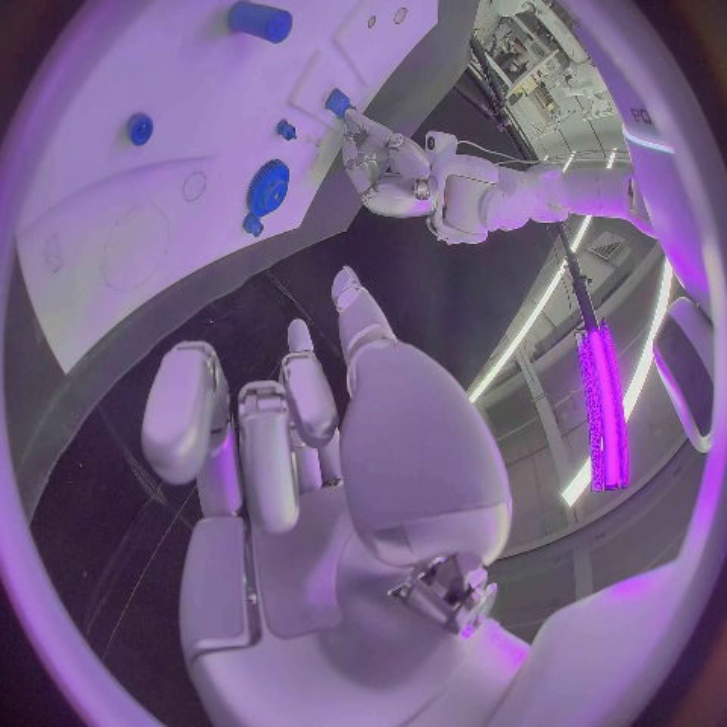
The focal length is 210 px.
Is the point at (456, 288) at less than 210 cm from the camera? Yes
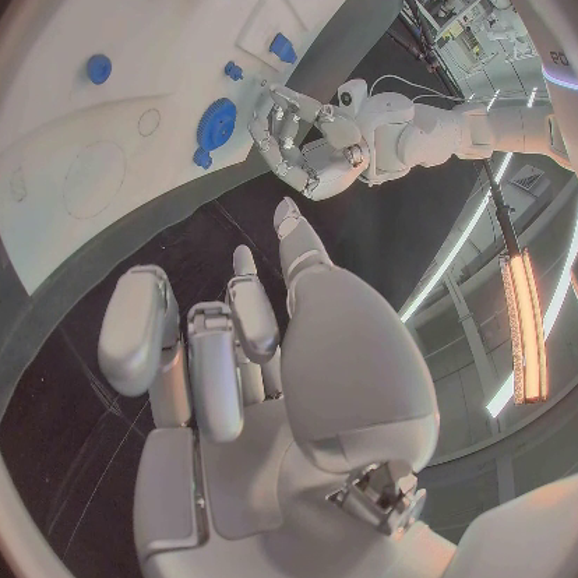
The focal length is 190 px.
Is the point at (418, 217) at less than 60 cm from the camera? No
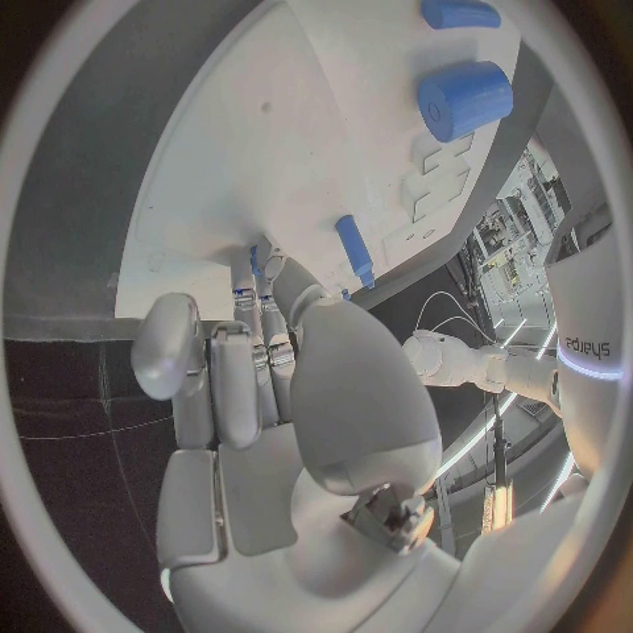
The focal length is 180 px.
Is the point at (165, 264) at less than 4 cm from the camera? No
